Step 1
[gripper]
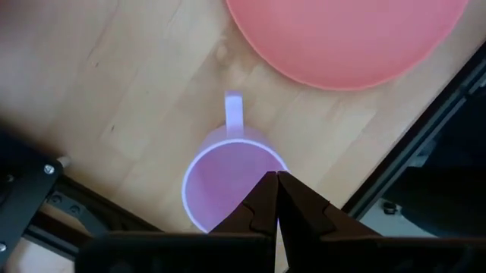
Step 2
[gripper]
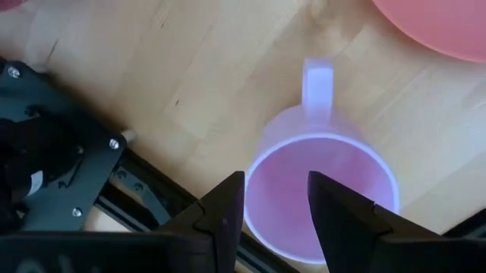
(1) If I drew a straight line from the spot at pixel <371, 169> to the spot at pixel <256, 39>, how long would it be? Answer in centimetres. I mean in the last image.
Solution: 13.6 cm.
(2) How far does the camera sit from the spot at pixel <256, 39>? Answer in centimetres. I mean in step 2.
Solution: 20.7 cm.
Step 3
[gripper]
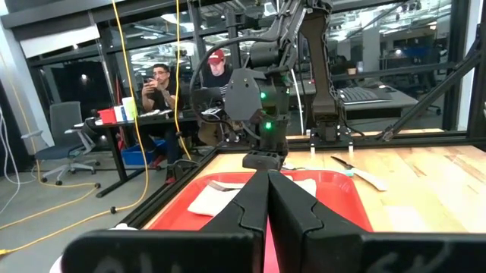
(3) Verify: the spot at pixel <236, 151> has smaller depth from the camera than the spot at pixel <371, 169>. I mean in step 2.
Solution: Nope.
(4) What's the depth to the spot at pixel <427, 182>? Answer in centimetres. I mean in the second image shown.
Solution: 23.0 cm.
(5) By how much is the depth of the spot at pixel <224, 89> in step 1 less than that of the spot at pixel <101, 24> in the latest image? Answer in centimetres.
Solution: 369.6 cm.
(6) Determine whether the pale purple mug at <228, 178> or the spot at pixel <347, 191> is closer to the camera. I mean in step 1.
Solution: The pale purple mug at <228, 178>.
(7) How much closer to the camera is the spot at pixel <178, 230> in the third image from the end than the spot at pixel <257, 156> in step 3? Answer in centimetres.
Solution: 8.3 cm.
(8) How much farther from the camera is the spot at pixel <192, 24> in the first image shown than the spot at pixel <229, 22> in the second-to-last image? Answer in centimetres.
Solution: 4.6 cm.
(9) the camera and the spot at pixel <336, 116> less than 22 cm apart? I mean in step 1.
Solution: Nope.
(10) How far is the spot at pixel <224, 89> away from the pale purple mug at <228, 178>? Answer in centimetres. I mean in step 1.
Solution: 9.7 cm.
